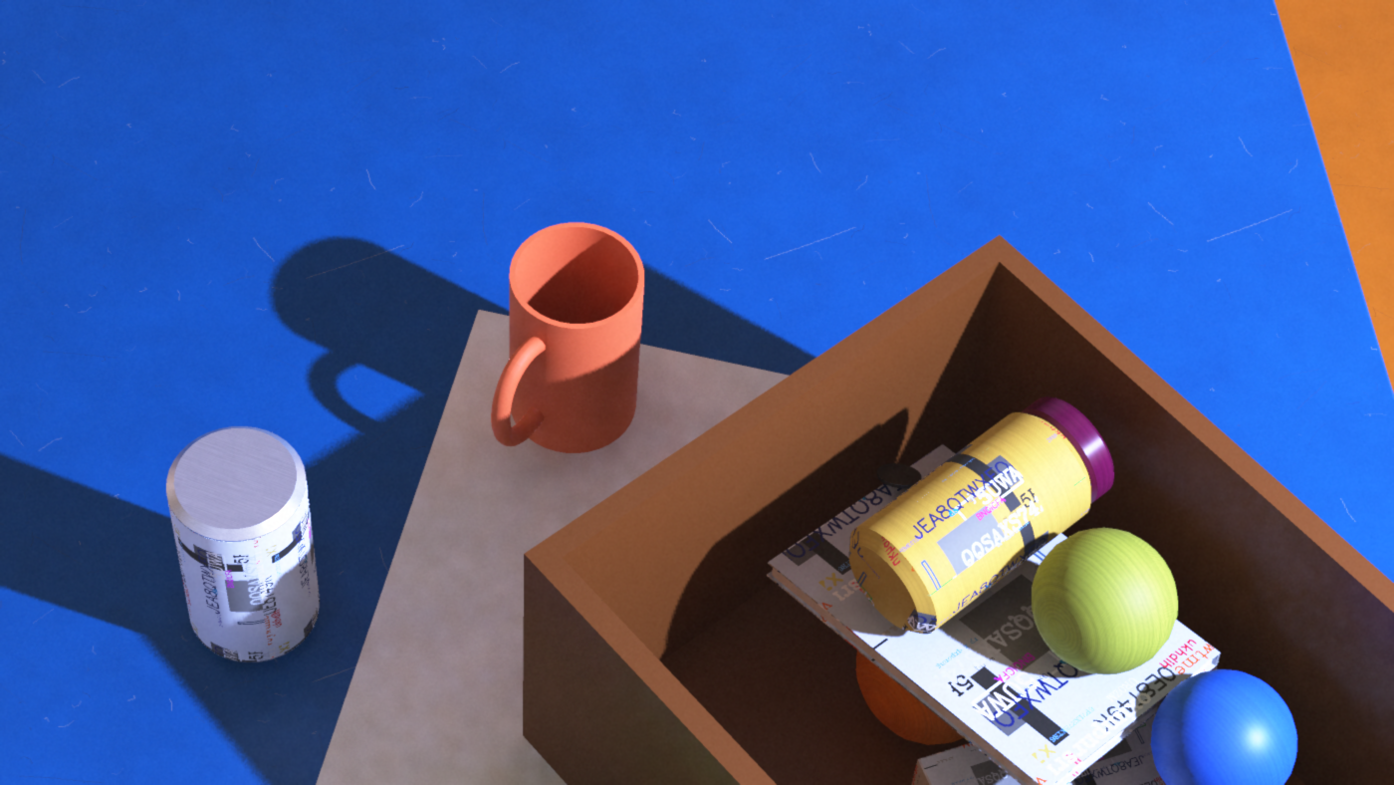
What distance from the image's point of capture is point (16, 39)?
159.9 centimetres

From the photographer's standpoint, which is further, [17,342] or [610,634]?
[17,342]

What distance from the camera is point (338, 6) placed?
1.629 m

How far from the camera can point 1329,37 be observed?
116.87 inches

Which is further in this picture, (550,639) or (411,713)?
(411,713)

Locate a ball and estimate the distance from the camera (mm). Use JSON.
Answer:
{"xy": [1224, 732], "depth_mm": 1217}

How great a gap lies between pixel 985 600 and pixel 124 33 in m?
0.653

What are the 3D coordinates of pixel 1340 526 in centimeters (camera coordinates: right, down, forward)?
(34.7, 7.2, 144.8)

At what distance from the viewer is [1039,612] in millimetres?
1246

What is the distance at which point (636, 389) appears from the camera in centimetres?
144.9

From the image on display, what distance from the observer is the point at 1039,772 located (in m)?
1.224

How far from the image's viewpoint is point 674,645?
1.368 meters

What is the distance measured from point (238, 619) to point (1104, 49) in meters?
0.658

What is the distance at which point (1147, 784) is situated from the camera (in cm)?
127.5

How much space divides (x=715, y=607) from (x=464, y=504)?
0.151m

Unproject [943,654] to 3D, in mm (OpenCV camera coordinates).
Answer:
(117, 124, 1271)

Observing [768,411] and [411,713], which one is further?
[411,713]

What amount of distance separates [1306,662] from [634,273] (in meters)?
0.391

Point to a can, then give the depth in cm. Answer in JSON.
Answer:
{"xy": [244, 543], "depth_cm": 126.7}
